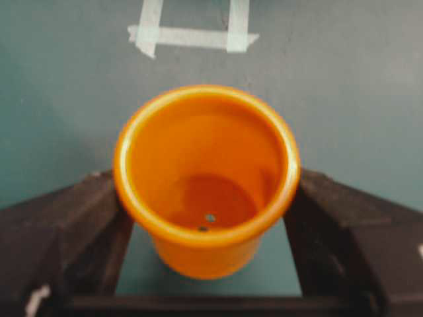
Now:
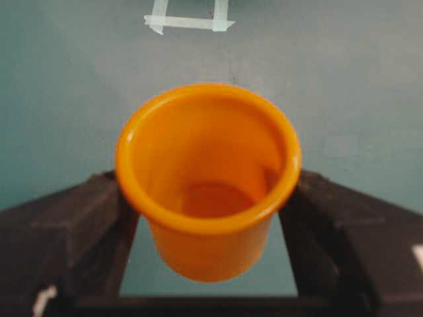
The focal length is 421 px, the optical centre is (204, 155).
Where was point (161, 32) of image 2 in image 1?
[153, 54]
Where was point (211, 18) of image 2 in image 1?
[225, 29]
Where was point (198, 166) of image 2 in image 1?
moved
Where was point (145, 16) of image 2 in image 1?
[129, 28]
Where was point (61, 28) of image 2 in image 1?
[11, 48]
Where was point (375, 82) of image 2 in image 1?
out of view
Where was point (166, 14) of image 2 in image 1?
[160, 24]
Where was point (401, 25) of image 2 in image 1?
out of view
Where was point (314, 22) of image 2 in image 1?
[372, 35]
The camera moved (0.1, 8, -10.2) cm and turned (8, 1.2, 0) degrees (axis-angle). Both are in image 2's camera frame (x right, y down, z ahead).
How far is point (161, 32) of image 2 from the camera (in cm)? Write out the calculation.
Match in image 1: (153, 54)
Lens distortion: small
Corrected for the turn = (153, 54) rotated by (-8, -1.2, 0) degrees = (145, 114)
Parallax in y = 114 − 32 = 82 px
Pixels from centre = 114 − 155 = -41 px
Depth = (focal length × move down − pixels from centre × move ahead) ÷ parallax = (421 × 8 − (-41) × (-10.2)) ÷ 82 = (3368 − 418.2) ÷ 82 = 2949.8 ÷ 82 = 36.0 cm
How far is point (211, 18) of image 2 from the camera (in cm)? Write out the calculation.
Match in image 1: (225, 29)
Lens distortion: small
Corrected for the turn = (225, 29) rotated by (-8, -1.2, 0) degrees = (216, 91)
Parallax in y = 91 − 18 = 73 px
Pixels from centre = 91 − 155 = -64 px
Depth = (focal length × move down − pixels from centre × move ahead) ÷ parallax = (421 × 8 − (-64) × (-10.2)) ÷ 73 = (3368 − 652.8) ÷ 73 = 2715.2 ÷ 73 = 37.2 cm
